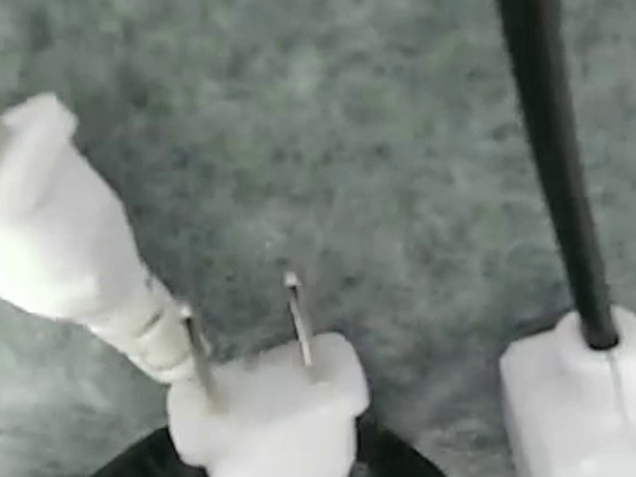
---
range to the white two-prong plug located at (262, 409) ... 0.10 m
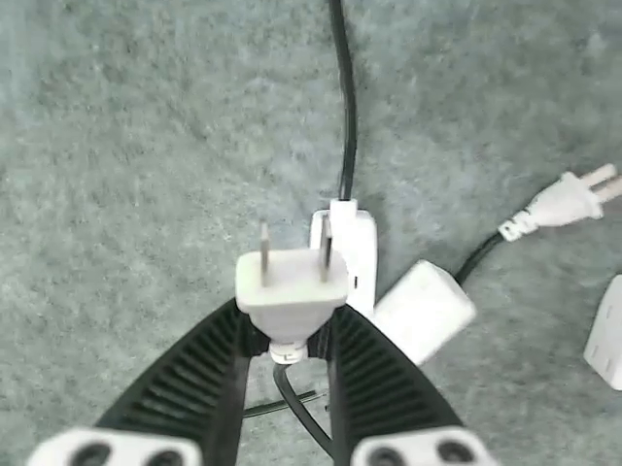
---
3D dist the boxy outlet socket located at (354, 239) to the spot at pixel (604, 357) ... 0.14 m
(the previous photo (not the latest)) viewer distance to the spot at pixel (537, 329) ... 0.11 m
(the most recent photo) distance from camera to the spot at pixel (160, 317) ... 0.23 m
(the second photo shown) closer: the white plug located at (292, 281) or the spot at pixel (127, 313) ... the white plug located at (292, 281)
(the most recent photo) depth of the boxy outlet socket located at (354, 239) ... 0.20 m
